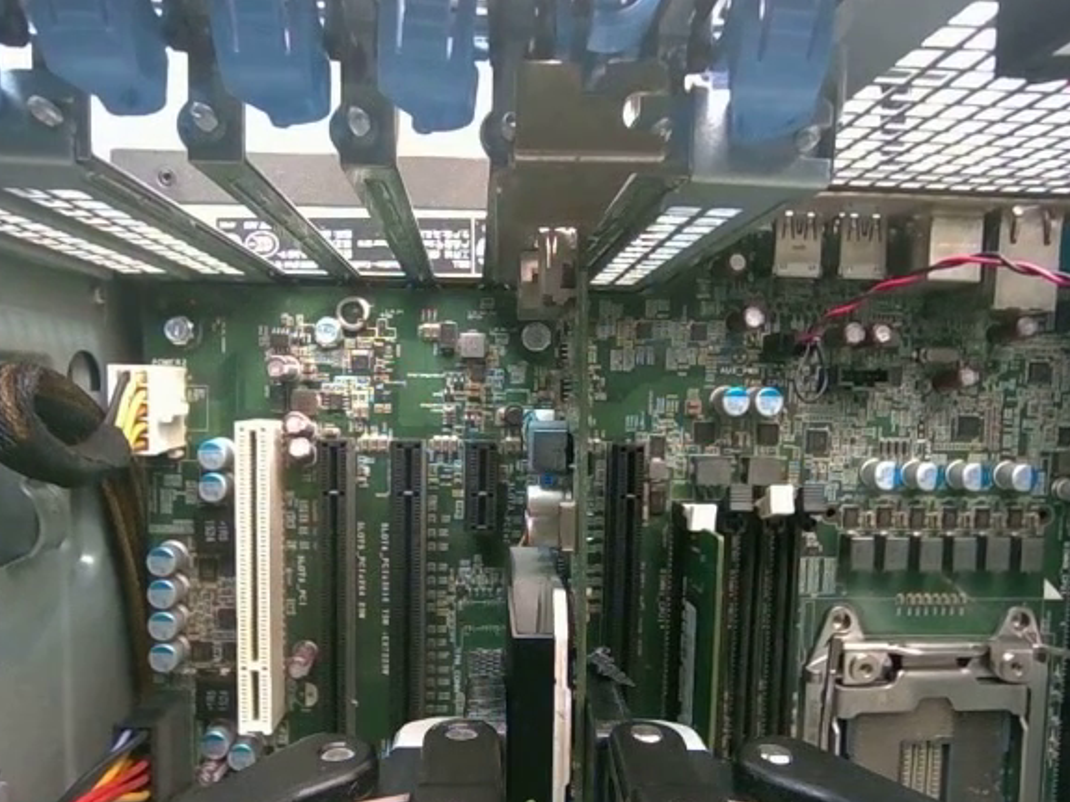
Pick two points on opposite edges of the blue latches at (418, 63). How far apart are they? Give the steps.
Physical size ≈ 1.2 cm
Opposite edges: (378, 63), (475, 63)
Size in pixels = 475 - 378 = 97 px
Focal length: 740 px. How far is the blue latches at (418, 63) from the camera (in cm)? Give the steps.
Distance from the camera = focal length · physical size / size in pixels = 740 · 1.2 / 97 = 9.2 cm
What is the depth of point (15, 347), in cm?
16.0
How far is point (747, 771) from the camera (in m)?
0.097
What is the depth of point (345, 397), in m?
0.208
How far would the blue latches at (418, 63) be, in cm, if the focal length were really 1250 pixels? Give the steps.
Distance from the camera = focal length · physical size / size in pixels = 1250 · 1.2 / 97 = 15.5 cm
